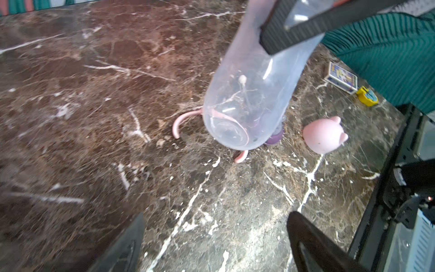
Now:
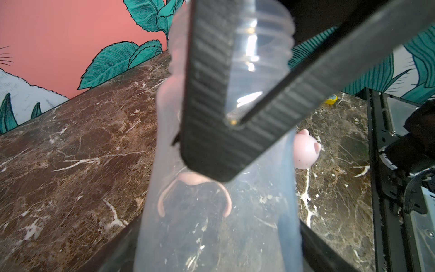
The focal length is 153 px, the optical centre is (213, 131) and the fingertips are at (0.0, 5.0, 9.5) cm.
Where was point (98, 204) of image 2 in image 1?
[123, 111]
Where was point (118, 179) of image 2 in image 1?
[145, 97]
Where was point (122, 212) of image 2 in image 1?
[145, 127]
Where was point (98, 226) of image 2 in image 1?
[121, 130]
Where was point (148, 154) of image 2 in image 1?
[177, 84]
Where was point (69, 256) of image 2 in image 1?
[95, 144]
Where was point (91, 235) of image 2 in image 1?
[115, 135]
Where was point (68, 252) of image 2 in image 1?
[94, 141]
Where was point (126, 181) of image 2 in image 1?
[151, 101]
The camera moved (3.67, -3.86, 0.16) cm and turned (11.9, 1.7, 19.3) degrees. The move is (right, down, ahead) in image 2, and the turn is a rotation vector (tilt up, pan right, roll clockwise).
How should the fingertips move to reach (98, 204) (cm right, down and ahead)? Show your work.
Match in image 1: (123, 111)
Lens distortion: small, but non-square pixels can throw off triangulation
Depth ≈ 25.7 cm
Right of the camera ≈ -19.4 cm
Down from the camera ≈ 11.5 cm
From the fingertips = (right, down, depth) - fingertips = (-19.4, 11.5, 25.7) - (0.0, 5.0, 9.5) = (-19.4, 6.5, 16.2) cm
Between the fingers? no
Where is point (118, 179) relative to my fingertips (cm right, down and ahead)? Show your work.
Match in image 1: (145, 97)
Lens distortion: small, but non-square pixels can throw off triangulation
Depth ≈ 28.5 cm
Right of the camera ≈ -17.7 cm
Down from the camera ≈ 8.4 cm
From the fingertips = (right, down, depth) - fingertips = (-17.7, 8.4, 28.5) - (0.0, 5.0, 9.5) = (-17.7, 3.4, 19.0) cm
Between the fingers? no
